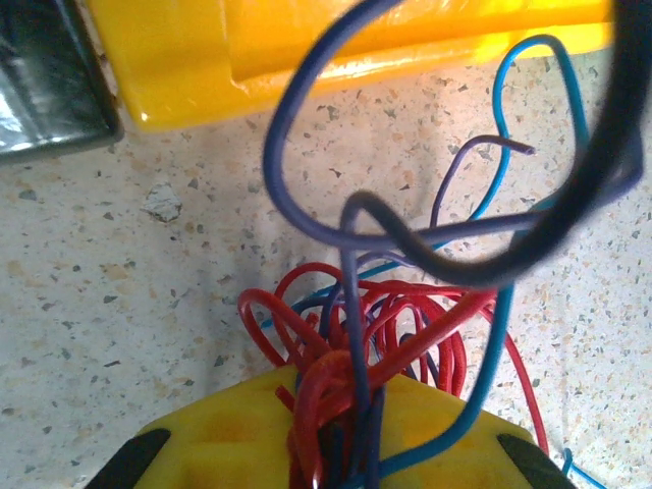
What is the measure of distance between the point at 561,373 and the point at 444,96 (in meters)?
0.111

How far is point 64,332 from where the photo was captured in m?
0.085

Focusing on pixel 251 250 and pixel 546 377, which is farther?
pixel 546 377

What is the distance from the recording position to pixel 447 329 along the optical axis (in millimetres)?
59

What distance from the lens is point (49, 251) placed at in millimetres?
83

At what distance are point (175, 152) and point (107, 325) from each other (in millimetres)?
42

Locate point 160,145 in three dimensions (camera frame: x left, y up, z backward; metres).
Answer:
(0.037, 0.022, -0.088)

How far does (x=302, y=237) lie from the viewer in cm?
10.3

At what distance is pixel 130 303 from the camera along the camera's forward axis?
9.0 centimetres

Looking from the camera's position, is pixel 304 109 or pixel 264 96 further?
pixel 304 109

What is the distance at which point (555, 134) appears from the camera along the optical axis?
13.1cm

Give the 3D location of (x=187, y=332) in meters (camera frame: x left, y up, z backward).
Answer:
(0.033, -0.021, -0.095)

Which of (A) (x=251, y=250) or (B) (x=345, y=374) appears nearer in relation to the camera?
(B) (x=345, y=374)

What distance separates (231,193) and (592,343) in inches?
5.77

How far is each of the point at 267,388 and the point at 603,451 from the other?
0.162 metres

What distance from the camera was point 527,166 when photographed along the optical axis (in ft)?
0.421

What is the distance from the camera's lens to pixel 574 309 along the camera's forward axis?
5.71 inches
